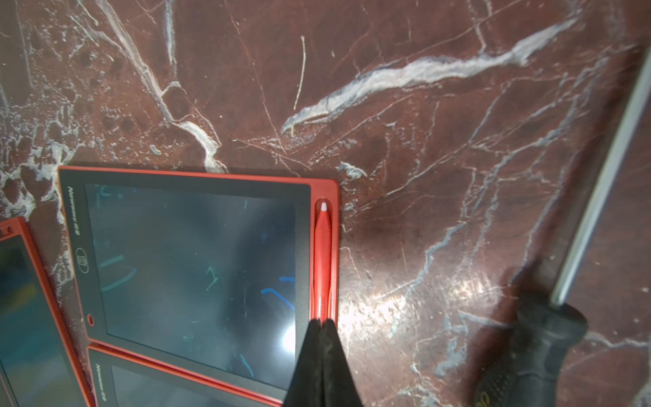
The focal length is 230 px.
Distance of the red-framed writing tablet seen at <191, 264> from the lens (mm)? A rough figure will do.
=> 159mm
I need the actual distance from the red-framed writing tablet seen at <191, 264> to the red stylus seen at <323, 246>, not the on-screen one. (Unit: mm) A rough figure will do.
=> 98mm
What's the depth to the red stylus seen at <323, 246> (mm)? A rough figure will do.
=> 128mm
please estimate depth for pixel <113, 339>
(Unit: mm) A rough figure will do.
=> 195mm
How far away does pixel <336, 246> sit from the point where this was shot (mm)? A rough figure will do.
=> 128mm
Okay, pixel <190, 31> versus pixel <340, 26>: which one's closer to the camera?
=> pixel <340, 26>
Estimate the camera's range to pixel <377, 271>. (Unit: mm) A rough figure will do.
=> 127mm
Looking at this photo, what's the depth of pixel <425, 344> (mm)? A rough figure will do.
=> 127mm
